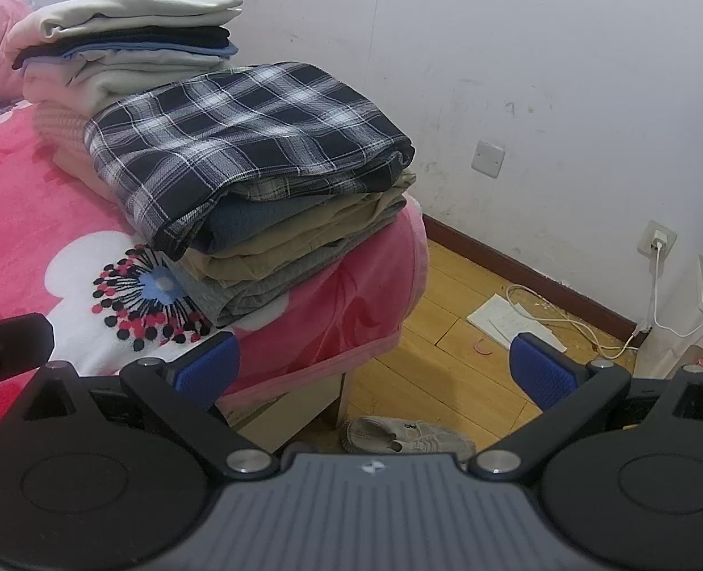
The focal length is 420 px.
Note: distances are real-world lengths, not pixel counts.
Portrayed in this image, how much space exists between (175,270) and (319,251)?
0.133m

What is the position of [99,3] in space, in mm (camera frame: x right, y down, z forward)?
(-258, -267, 295)

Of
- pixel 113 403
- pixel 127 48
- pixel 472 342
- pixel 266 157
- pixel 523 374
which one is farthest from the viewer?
pixel 472 342

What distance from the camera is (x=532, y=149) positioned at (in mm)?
1013

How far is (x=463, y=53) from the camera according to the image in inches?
39.47

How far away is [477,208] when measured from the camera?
1.208 metres

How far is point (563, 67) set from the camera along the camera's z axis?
2.798 feet

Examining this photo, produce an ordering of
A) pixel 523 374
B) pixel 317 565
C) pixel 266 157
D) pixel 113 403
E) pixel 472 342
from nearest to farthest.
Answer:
pixel 317 565
pixel 113 403
pixel 523 374
pixel 266 157
pixel 472 342

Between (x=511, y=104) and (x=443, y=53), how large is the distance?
0.244 m

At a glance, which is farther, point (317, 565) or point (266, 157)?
point (266, 157)

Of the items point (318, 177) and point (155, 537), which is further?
point (318, 177)

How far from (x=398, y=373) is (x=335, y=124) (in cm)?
68.5

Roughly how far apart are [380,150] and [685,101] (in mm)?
891

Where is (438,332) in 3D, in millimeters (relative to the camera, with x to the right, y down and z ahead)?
(212, 118, 1031)

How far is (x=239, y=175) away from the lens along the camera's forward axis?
0.246 m

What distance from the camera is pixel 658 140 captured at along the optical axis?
0.781 meters

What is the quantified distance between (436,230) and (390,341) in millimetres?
847

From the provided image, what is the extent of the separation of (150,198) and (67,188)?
33.0cm

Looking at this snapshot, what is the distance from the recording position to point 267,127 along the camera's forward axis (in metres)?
0.304

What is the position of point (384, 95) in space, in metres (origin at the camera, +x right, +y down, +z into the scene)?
(0.099, -0.590, 1.227)

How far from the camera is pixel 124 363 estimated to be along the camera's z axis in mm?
291

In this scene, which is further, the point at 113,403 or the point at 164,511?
the point at 113,403

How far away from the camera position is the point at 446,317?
107.1cm
